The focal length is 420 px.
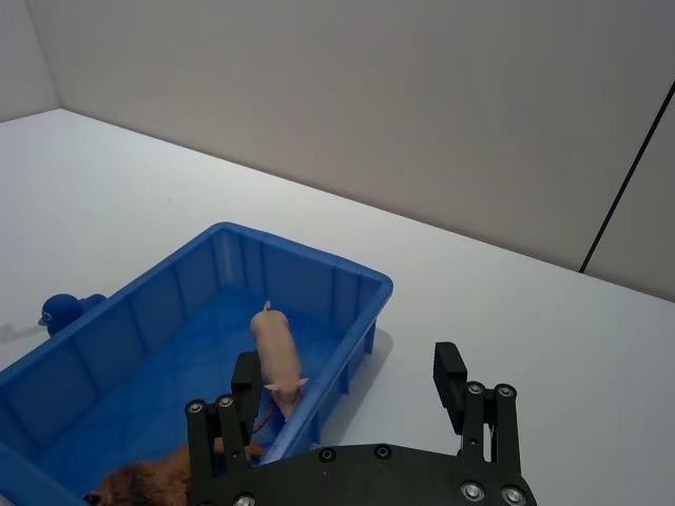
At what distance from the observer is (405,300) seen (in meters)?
0.416

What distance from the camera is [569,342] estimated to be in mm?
377

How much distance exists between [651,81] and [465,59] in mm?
163

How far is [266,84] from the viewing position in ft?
1.843

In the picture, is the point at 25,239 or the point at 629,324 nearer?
the point at 629,324

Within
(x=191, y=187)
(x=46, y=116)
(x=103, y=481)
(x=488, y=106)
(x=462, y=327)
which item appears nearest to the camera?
(x=103, y=481)

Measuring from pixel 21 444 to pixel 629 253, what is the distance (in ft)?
1.799

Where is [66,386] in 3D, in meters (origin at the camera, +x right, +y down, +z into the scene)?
(-0.180, 0.089, 0.276)

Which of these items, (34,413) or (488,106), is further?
(488,106)

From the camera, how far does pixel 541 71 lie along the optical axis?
0.394 m

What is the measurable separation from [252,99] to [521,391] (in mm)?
493

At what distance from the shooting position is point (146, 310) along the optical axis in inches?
12.70

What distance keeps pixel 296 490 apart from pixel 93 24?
81.2 centimetres

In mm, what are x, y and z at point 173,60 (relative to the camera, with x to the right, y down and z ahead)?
(-245, -292, 624)

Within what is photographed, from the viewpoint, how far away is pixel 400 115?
0.488 metres

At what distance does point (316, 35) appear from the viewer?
1.614 feet

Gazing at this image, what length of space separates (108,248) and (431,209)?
15.25 inches

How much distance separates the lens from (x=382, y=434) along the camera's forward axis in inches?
11.83

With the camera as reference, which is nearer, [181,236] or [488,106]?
[488,106]

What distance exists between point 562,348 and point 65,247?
1.721ft

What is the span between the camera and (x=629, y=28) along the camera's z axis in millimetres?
347

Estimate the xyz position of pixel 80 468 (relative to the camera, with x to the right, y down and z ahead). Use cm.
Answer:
(-16.6, 14.1, 26.9)

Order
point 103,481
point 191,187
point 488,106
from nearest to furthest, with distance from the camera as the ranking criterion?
point 103,481 < point 488,106 < point 191,187
